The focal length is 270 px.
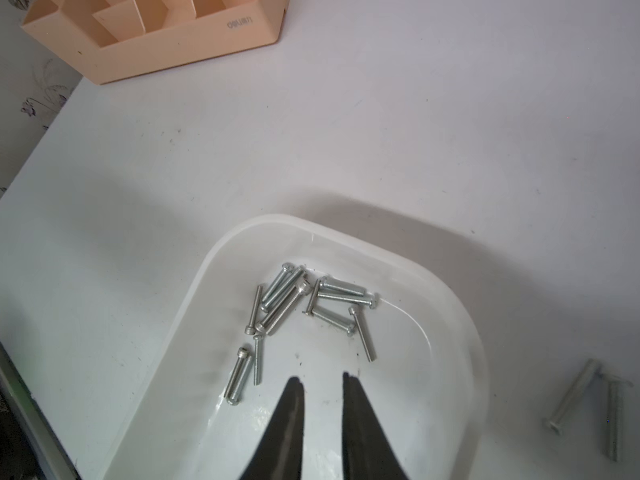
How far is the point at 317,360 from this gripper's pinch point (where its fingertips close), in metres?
0.102

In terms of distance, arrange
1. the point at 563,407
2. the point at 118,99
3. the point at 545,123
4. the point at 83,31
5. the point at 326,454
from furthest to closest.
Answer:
the point at 118,99 > the point at 83,31 > the point at 545,123 > the point at 326,454 > the point at 563,407

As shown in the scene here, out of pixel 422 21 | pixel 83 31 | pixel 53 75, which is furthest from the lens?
pixel 53 75

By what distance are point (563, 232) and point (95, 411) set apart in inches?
15.62

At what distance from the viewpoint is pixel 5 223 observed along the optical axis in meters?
0.400

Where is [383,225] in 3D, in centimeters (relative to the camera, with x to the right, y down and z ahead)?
(4.8, -1.0, 20.7)

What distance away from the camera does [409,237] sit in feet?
0.650

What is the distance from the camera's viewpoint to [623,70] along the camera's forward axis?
18.9cm

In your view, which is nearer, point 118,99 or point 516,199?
point 516,199

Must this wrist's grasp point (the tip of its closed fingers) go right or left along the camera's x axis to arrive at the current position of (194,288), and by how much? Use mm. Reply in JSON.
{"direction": "left", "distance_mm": 82}

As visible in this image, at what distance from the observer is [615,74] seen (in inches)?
7.48

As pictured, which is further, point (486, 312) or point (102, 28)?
point (102, 28)

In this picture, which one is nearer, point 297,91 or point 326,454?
point 326,454

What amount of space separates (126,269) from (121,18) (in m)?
0.305

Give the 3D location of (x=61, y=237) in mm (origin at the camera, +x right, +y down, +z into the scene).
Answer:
(-334, -4, 341)

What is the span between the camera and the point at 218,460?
0.643 ft

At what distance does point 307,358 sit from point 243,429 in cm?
6.8

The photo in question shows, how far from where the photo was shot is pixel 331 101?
0.264 m

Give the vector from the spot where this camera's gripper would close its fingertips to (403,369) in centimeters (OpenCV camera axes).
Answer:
(5.5, 2.7, 7.8)

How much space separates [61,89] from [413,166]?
65.0 centimetres

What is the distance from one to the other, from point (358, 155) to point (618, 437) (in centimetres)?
22.0

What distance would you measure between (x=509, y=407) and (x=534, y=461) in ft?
0.079

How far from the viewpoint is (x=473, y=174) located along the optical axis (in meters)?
0.198

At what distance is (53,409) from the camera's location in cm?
26.1

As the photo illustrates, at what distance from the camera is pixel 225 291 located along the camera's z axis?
0.196 meters

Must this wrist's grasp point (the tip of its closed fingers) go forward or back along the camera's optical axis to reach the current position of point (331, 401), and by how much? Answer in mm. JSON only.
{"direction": "forward", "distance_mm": 87}

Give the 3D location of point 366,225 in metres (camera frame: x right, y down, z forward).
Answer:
(0.036, -0.011, 0.212)
